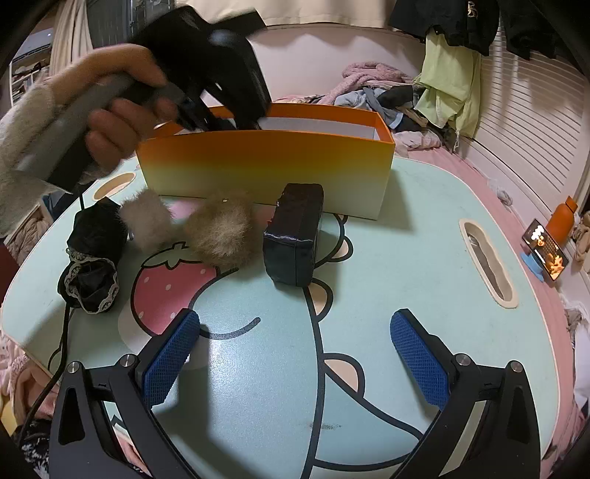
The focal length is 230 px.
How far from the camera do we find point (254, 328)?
114 millimetres

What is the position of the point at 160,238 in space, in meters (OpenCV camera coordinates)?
(-0.094, -0.006, 0.140)

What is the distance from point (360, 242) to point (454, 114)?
3.157 ft

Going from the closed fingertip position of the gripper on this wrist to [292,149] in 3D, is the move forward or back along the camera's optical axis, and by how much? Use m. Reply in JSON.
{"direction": "forward", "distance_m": 0.020}

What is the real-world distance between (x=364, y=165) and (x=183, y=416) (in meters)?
0.185

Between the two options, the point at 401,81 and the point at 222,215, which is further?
the point at 401,81

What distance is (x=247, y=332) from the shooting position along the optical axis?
0.366ft

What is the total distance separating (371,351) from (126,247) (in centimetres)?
20.2

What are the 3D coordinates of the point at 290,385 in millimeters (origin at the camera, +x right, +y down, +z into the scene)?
(-1, 64, 91)

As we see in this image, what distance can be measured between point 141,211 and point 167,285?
0.175 feet

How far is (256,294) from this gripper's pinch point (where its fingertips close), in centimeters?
2.5

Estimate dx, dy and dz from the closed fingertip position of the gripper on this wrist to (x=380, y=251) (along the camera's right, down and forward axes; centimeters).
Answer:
(6.0, -3.3, 2.3)

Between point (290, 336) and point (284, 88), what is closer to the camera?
point (290, 336)

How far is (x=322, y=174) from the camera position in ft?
0.521

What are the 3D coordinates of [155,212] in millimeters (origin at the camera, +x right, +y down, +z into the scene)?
(-94, -24, 132)

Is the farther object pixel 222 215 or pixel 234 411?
pixel 222 215

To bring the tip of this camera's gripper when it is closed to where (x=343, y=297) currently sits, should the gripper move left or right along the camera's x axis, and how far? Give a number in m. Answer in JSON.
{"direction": "right", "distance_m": 0.028}

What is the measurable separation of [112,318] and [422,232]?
0.241 metres

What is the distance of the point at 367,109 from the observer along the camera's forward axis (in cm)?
78.9

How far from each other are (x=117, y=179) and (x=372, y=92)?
100.0 centimetres

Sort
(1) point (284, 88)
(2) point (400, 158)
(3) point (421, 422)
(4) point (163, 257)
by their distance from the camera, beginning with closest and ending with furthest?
(3) point (421, 422)
(4) point (163, 257)
(2) point (400, 158)
(1) point (284, 88)

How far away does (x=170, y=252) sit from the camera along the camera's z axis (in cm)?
15.4

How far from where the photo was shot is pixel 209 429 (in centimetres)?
7.3

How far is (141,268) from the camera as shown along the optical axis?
14.2cm

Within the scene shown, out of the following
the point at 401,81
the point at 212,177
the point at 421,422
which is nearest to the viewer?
the point at 421,422

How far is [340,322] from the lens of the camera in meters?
0.115

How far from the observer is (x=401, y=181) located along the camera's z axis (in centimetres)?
22.7
